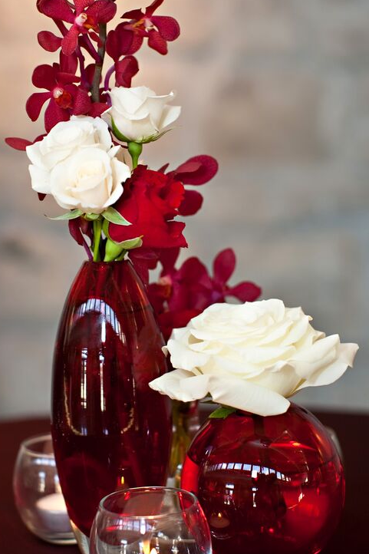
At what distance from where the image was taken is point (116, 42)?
2.79 ft

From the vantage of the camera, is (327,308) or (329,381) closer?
(329,381)

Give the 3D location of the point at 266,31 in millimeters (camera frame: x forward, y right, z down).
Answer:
(2153, 198, -591)

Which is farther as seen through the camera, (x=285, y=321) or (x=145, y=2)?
(x=145, y=2)

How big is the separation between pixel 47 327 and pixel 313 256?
0.72 metres

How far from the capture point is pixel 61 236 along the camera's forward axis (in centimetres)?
232

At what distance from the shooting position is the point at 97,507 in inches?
32.0

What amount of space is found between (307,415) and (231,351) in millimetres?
103

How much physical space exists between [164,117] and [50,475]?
375mm

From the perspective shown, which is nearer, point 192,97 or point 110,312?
point 110,312

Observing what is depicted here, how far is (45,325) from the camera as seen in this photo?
2385mm

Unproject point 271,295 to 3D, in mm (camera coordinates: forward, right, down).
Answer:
(2251, 216, 46)

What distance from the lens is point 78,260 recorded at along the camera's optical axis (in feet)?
7.72

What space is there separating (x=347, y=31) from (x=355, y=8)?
55mm

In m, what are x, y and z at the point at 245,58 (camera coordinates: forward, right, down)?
(2.17, 0.15, -0.53)

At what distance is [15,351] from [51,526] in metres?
1.58

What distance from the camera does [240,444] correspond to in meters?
0.76

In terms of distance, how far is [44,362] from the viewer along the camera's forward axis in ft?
7.93

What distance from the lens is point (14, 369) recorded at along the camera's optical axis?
244cm

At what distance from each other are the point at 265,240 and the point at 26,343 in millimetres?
699

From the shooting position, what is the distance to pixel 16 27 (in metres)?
2.29
